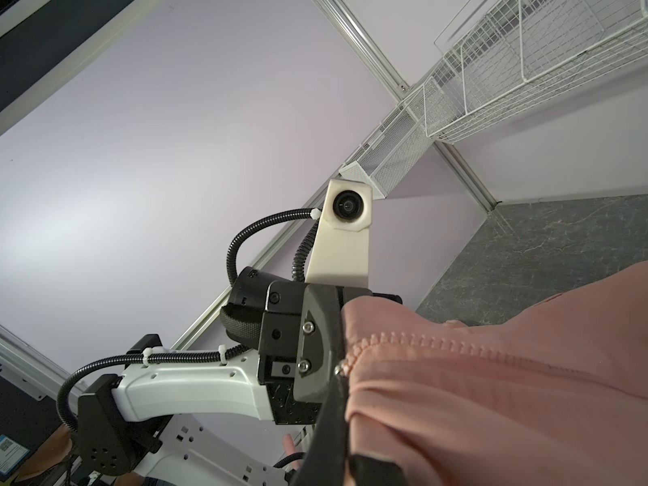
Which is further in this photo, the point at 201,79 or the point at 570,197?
the point at 201,79

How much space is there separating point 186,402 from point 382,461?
13.70 inches

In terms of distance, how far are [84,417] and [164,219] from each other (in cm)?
41.4

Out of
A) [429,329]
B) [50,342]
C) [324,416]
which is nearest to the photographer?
[324,416]

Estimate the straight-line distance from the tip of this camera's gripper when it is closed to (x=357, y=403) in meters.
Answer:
0.020

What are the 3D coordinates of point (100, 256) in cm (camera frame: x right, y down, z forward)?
(-48.9, 2.7, 65.1)

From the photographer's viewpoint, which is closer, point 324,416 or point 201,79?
point 324,416

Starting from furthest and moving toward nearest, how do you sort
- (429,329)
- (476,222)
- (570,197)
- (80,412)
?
(476,222) > (570,197) > (80,412) > (429,329)

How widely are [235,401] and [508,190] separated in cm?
79.1

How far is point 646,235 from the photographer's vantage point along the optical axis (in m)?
0.378

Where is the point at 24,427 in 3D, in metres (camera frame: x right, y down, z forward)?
(-0.663, 0.385, 0.686)

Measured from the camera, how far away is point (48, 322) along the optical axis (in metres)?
0.641

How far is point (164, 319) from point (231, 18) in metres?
0.689

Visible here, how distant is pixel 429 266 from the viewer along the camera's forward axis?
77.8 cm

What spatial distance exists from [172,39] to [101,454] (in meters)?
0.741

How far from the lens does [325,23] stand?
70.4cm

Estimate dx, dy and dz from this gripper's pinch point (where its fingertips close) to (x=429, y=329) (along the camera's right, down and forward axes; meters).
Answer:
(0.035, -0.015, 0.012)

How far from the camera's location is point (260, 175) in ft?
2.280

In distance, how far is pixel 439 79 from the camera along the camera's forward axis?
1.892 ft

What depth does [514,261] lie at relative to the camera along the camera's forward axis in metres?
0.557

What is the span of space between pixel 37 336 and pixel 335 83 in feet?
2.828

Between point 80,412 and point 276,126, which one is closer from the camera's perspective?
point 80,412

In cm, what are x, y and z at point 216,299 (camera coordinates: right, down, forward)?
(-25.2, 12.6, 68.0)

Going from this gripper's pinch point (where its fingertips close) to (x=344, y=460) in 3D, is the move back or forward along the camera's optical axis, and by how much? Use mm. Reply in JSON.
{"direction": "back", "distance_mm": 34}

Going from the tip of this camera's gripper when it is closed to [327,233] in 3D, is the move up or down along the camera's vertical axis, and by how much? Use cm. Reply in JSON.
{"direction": "up", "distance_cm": 5.5}

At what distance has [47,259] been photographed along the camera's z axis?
636 millimetres

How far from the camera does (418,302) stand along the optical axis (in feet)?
2.531
